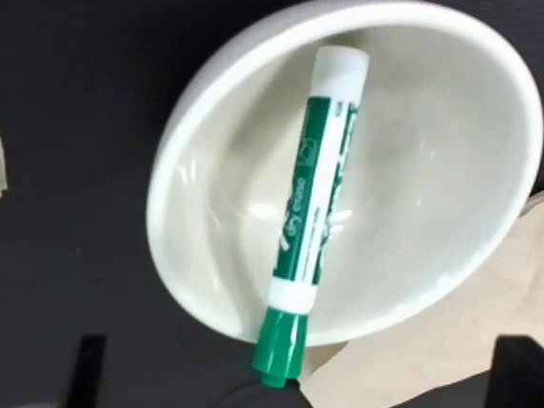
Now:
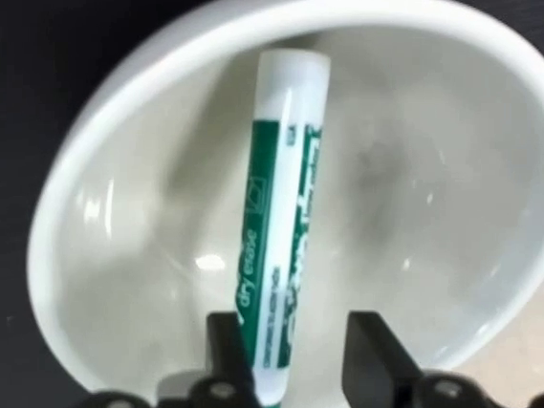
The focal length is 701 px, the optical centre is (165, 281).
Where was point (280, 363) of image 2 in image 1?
[313, 281]
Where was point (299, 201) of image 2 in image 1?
[339, 158]
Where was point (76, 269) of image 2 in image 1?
[177, 190]
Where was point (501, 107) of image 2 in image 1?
[490, 98]
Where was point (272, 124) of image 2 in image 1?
[325, 100]
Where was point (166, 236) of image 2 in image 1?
[226, 185]
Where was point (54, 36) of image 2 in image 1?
[166, 21]
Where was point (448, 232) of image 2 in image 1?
[438, 198]
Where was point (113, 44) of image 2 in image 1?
[207, 32]
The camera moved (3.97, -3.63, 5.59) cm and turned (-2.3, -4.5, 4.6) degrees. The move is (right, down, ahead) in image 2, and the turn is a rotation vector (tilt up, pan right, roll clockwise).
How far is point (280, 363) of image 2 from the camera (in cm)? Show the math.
Same point in image 1: (313, 281)
Lens distortion: small
Corrected for the turn = (313, 281) rotated by (2.3, 4.5, -4.6) degrees = (370, 238)
Parallax in y = 238 - 363 = -125 px
Pixels from centre = 238 - 281 = -43 px
Depth = (focal length × move down - pixels from centre × move ahead) / parallax = (701 × (-3.63) - (-43) × 5.59) / (-125) = (-2544.63 - (-240.37)) / (-125) = -2304.26 / (-125) = 18.4 cm
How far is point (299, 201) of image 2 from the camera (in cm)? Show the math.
Same point in image 1: (339, 158)
Lens distortion: small
Corrected for the turn = (339, 158) rotated by (2.3, 4.5, -4.6) degrees = (388, 109)
Parallax in y = 109 - 201 = -92 px
Pixels from centre = 109 - 281 = -172 px
Depth = (focal length × move down - pixels from centre × move ahead) / parallax = (701 × (-3.63) - (-172) × 5.59) / (-92) = (-2544.63 - (-961.48)) / (-92) = -1583.15 / (-92) = 17.2 cm
